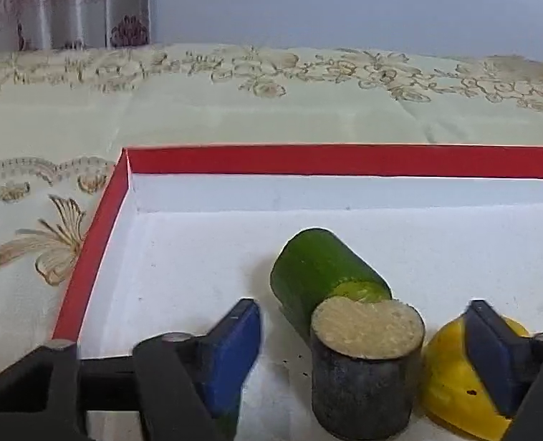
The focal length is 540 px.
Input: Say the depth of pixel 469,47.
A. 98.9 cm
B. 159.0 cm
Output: A
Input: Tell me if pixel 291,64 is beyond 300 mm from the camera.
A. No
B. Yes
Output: B
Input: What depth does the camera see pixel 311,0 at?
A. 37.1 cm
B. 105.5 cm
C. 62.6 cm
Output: B
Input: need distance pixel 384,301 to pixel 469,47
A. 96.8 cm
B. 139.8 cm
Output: A
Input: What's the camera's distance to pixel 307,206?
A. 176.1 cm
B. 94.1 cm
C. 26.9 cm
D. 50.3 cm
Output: C
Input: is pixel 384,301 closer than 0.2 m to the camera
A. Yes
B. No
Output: A
